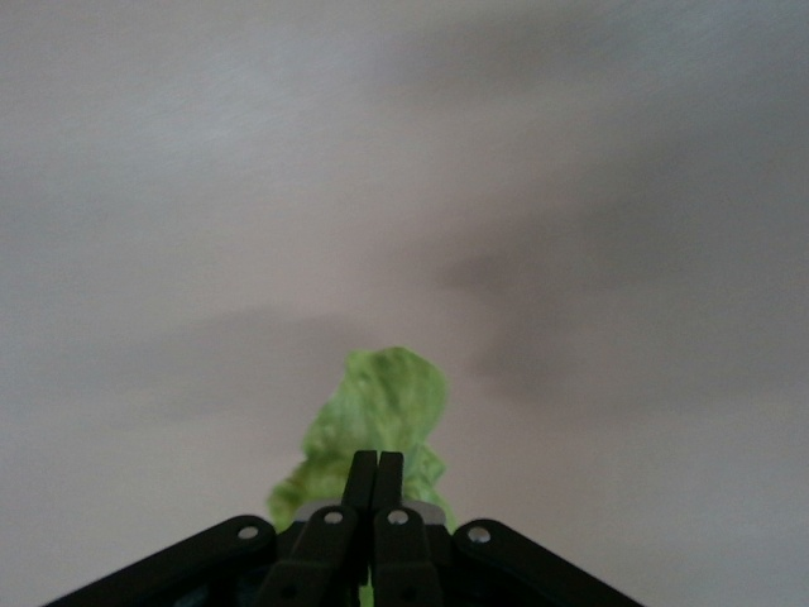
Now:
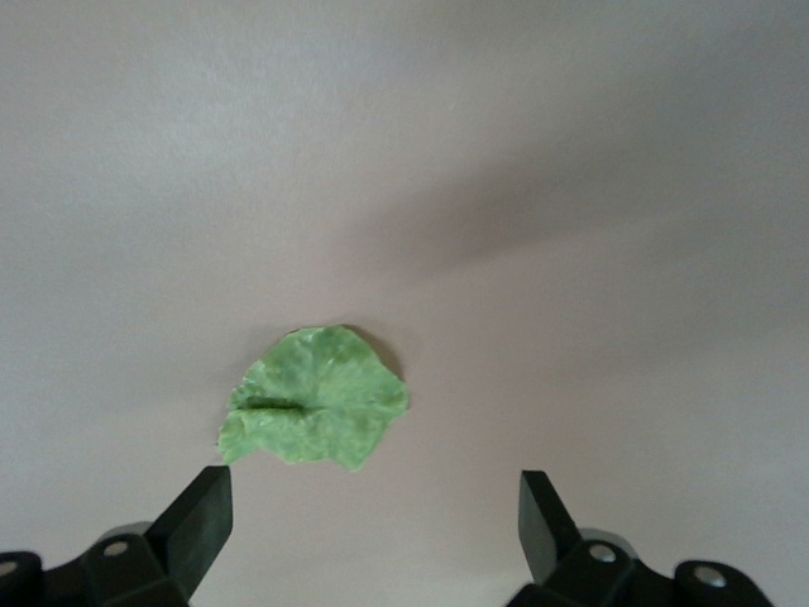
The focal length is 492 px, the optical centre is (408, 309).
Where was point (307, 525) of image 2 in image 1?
hidden
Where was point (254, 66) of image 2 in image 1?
[277, 95]
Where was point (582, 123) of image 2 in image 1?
[577, 197]
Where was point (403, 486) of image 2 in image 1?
hidden
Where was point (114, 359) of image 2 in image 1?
[82, 356]
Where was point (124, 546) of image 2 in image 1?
on the gripper
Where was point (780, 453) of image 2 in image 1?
[719, 527]
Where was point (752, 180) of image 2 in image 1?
[723, 272]
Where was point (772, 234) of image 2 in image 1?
[735, 323]
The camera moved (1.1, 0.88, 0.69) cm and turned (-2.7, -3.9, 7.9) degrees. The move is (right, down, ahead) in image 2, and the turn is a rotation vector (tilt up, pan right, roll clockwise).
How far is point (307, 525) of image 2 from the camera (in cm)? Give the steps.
Same point in image 1: hidden, so can't triangulate
Depth ≈ 38.0 cm
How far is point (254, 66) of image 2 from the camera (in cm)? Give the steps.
Same point in image 1: (277, 95)
Lens distortion: small
Corrected for the turn = (277, 95) rotated by (2.7, 3.9, -7.9) degrees = (280, 89)
Parallax in x = 280 − 254 = 26 px
Pixels from centre = 280 − 408 = -128 px
Depth = (focal length × move right − pixels from centre × move ahead) ÷ parallax = (492 × 1.1 − (-128) × 0.69) ÷ 26 = (541.2 − (-88.32)) ÷ 26 = 629.52 ÷ 26 = 24.2 cm
